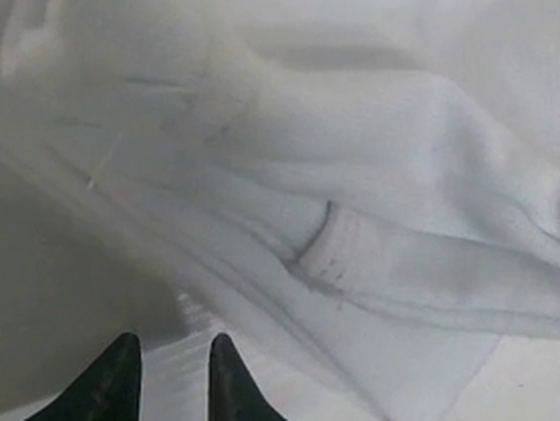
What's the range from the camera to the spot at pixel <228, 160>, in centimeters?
The camera is 11.6 cm from the spot at pixel <228, 160>.

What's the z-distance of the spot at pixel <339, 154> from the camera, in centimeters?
Approximately 11.8 cm.

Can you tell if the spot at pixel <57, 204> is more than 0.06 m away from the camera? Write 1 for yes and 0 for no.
1

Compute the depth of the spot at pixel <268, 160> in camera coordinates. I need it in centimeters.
Around 11.6 cm.

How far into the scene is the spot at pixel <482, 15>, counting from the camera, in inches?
5.6 in.

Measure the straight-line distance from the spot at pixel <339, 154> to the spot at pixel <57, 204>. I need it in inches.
Best guess: 1.8 in.

